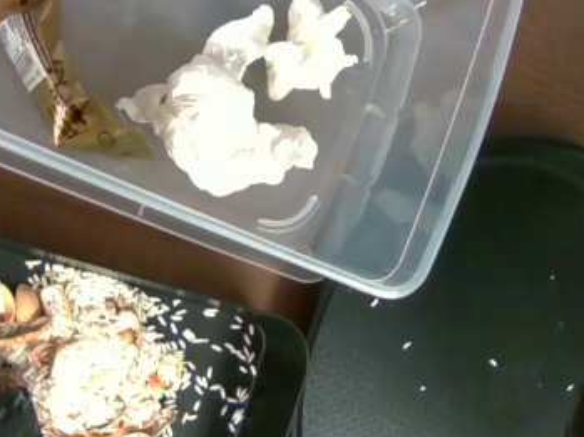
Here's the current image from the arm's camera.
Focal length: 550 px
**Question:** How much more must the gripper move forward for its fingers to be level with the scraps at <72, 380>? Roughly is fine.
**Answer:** approximately 13 cm

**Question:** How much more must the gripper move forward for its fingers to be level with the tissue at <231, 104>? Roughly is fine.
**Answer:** approximately 19 cm

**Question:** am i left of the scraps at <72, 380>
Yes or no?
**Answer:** no

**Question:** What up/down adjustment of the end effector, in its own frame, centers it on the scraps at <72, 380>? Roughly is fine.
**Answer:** 12 cm down

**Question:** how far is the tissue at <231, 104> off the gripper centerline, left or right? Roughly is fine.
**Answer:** 4 cm to the left

